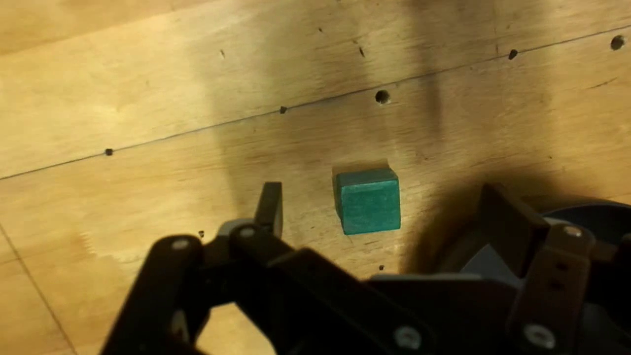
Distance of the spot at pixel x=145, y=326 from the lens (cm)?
In camera coordinates, the spot at pixel x=145, y=326 has a depth of 7.6 cm.

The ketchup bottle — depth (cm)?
I don't see the ketchup bottle anywhere in the frame.

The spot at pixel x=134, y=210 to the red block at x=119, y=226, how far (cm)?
I'd need a view that shows the red block, and this one doesn't.

